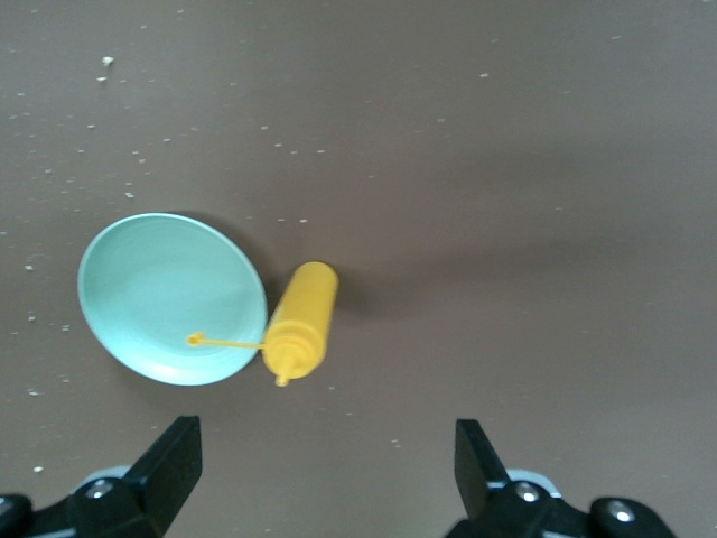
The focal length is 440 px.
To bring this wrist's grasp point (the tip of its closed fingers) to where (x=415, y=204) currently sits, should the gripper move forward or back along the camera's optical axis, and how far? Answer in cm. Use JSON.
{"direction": "forward", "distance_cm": 26.5}

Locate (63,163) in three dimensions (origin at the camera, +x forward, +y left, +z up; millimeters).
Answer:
(430, 299, 108)

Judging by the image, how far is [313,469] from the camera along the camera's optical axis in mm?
560

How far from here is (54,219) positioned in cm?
45.2

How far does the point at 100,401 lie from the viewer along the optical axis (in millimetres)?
537

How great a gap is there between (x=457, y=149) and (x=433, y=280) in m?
0.135

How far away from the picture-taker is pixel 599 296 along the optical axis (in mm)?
455

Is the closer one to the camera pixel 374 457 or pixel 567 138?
pixel 567 138

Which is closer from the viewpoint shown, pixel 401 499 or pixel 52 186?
pixel 52 186

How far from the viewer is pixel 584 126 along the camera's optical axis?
1.300ft

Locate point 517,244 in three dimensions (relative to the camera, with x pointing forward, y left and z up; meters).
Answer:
(0.439, -0.158, 0.026)

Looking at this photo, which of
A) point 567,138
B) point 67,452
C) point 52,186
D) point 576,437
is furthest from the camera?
point 67,452

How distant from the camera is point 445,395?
0.508m

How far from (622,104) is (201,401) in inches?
21.72

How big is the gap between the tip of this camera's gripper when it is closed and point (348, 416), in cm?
38.1

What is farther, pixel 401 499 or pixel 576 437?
pixel 401 499

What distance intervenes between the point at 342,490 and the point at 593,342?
1.196ft

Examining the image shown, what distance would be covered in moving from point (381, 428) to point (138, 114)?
434mm

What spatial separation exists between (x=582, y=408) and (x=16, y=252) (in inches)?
26.09

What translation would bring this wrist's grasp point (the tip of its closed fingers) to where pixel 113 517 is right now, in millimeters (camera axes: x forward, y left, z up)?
(-68, 44, 5)

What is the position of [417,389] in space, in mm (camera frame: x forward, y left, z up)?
(507, -66, -139)

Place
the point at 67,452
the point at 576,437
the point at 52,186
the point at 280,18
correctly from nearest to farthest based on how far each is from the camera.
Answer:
the point at 280,18
the point at 52,186
the point at 576,437
the point at 67,452

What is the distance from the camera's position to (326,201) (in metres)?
0.432

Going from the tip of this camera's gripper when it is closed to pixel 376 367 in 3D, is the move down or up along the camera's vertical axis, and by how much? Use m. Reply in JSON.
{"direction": "down", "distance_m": 0.051}

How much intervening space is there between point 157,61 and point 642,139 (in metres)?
0.453

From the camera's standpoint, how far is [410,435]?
0.532 m

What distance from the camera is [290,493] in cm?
57.8
